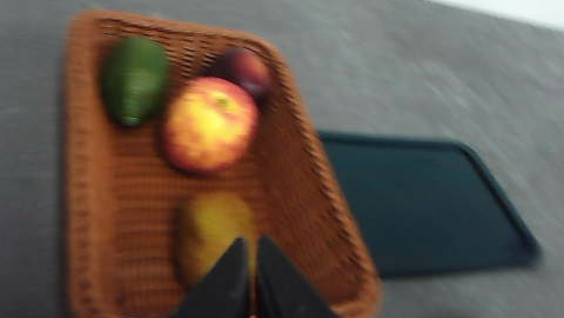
To be in line with the wicker basket seen at (92,230), the fingertips should slide nine centimetres to the left.
Ignoring sideways offset, the brown-yellow oval fruit seen at (214,237) is ahead of the fingertips along the tool axis by nineteen centimetres.
Relative to the jaws, the side-to-side position of the green avocado seen at (133,80) is nine centimetres to the left.
Counting only the direction the gripper points, the wicker basket seen at (92,230) is ahead of the jaw tips by sixteen centimetres.
